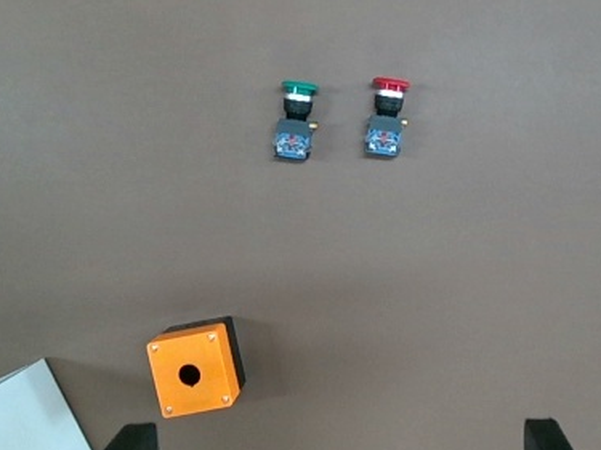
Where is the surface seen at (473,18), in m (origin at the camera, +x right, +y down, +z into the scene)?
(0.180, -0.215, 0.620)

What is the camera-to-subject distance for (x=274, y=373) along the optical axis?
0.69 m

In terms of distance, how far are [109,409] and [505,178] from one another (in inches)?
19.68

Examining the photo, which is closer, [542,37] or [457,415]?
[542,37]

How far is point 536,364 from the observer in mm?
649

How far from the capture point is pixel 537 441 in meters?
0.13

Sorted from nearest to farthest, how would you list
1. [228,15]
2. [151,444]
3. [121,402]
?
[151,444], [228,15], [121,402]

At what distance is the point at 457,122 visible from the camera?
0.63 m

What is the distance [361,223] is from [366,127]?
10.2 cm

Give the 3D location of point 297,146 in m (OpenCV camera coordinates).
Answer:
(-0.002, -0.080, 0.635)

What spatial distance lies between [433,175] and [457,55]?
5.04 inches

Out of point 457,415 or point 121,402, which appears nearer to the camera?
point 457,415

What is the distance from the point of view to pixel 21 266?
28.21 inches

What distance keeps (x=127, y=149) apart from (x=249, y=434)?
0.34 metres

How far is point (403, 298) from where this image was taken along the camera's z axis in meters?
0.66

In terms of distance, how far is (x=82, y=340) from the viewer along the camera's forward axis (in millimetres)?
716

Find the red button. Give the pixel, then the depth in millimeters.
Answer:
(383, 119), 622 millimeters

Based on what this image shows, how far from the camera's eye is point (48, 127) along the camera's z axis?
69.7cm
